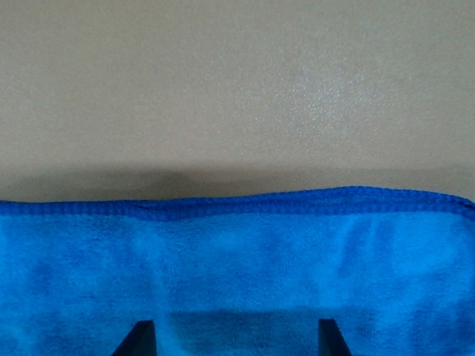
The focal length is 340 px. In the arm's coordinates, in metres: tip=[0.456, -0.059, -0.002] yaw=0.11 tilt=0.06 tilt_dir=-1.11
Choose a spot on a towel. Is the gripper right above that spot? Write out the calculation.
Towel: pixel (236, 277)
Spot straight below the gripper: (236, 331)
Offset right in the picture ≈ 0.001 m
Offset up in the picture ≈ 0.029 m
Picture right, in the arm's axes = (cos(yaw), sin(yaw)) = (cos(0.11), sin(0.11)) = (0.994, 0.110)
Picture up, in the arm's axes = (-sin(yaw), cos(yaw)) = (-0.110, 0.994)
Move = offset right · picture right + offset up · picture up = 0.001 · (0.994, 0.110) + 0.029 · (-0.110, 0.994) = (-0.002, 0.029) m
New position = tip + move = (0.456, -0.059) + (-0.002, 0.029) = (0.454, -0.030) m
Distance to move = √((-0.002)² + 0.029²) = 0.029 m
Lined up (within 0.02 m)? 0.029 ≥ 0.02, so no
